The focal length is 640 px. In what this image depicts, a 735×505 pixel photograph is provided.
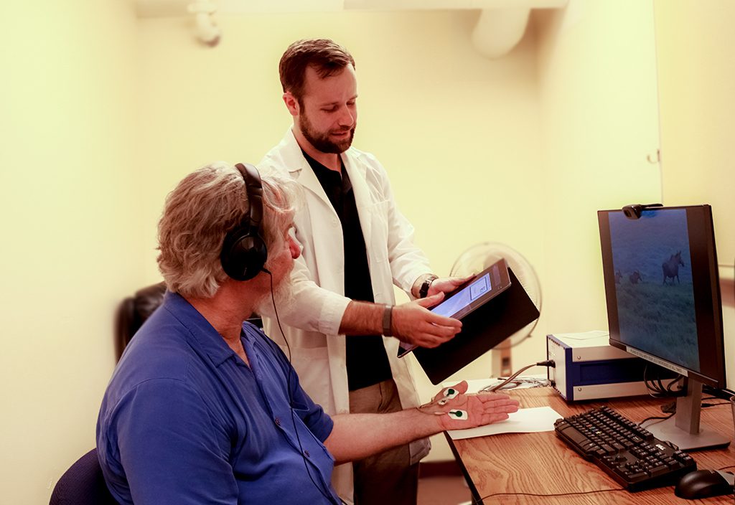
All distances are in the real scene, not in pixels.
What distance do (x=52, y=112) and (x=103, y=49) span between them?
71 cm

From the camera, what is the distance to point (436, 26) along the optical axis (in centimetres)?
351

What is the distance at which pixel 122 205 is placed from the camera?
123 inches

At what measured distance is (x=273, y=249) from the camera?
4.10 feet

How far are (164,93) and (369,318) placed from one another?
234 centimetres

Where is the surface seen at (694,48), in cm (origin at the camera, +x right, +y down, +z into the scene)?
(94, -59, 185)

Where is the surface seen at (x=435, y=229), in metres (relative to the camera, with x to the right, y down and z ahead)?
(0.37, -0.12, 3.54)

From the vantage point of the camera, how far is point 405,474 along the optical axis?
192 cm

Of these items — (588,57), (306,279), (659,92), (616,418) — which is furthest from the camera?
(588,57)

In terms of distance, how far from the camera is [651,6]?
2217 millimetres

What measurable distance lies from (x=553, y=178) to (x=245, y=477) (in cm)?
267

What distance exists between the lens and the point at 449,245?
3.55m

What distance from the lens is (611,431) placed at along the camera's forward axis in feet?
4.33

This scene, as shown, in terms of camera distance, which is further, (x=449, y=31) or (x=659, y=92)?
(x=449, y=31)

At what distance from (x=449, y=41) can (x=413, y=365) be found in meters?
1.78

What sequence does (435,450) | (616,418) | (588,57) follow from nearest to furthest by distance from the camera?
(616,418) < (588,57) < (435,450)

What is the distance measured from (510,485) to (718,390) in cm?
76

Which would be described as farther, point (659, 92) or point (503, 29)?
point (503, 29)

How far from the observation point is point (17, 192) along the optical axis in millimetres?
2094

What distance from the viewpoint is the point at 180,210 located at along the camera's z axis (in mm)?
1147

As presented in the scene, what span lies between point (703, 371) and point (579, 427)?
284mm

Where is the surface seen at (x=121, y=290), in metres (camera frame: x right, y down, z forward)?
(-1.18, 0.18, 3.08)

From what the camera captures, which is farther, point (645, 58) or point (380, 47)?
point (380, 47)
